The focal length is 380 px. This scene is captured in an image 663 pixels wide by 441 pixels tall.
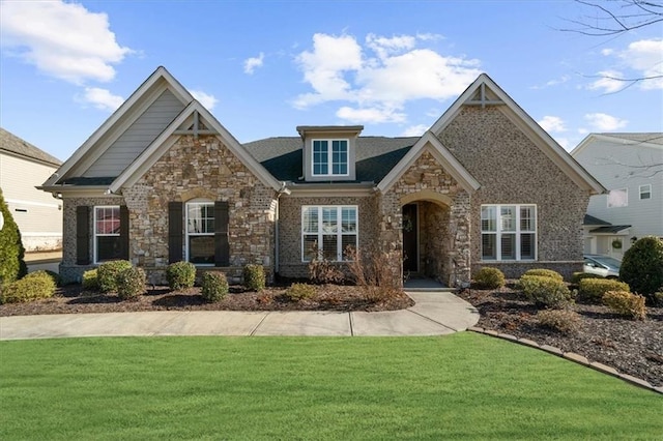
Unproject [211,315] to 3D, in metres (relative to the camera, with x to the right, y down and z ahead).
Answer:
(-3.00, 2.38, 9.49)

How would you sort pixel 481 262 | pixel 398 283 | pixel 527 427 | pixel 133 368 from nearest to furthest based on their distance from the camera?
pixel 527 427 → pixel 133 368 → pixel 398 283 → pixel 481 262

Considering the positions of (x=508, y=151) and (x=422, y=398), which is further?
(x=508, y=151)

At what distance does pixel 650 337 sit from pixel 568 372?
322cm

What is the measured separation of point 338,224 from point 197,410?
414 inches

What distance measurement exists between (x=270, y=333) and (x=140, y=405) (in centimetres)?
343

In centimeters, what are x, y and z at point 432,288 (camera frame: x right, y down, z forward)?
(344, 231, 1288)

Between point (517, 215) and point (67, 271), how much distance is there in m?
17.7

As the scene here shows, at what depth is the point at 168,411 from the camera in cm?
448

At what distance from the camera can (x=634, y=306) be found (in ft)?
29.0

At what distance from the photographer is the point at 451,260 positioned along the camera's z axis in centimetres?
1275

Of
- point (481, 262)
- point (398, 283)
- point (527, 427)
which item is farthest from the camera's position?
point (481, 262)

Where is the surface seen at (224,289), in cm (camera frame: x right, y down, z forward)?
(-304, 195, 1070)

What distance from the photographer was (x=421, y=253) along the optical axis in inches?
618

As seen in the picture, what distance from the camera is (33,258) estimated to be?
26.0 meters

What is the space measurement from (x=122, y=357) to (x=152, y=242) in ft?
23.6

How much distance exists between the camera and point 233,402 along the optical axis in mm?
4699

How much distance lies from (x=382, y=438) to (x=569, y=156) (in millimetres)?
14689

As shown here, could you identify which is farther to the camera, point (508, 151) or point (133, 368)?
point (508, 151)

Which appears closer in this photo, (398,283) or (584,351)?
(584,351)

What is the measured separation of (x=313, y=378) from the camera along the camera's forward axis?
5430 mm

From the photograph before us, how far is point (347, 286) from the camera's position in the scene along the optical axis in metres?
12.9

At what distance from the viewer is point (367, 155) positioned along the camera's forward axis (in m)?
16.9
